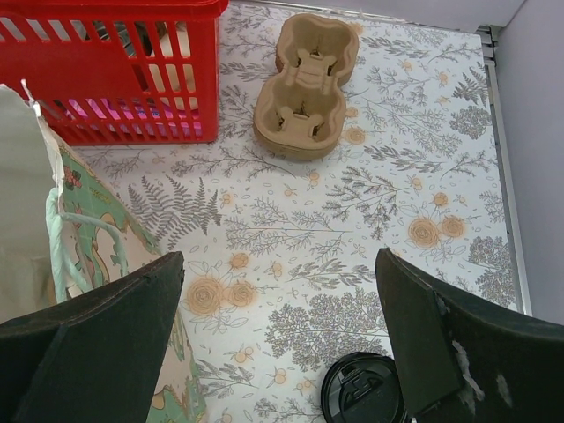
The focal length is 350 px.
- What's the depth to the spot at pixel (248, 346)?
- 37.7 centimeters
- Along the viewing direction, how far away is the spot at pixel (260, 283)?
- 40.2 centimeters
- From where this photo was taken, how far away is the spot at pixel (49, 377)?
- 6.4 centimeters
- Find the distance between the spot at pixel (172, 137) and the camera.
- 43.7 centimeters
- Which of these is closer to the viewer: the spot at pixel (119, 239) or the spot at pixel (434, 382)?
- the spot at pixel (434, 382)
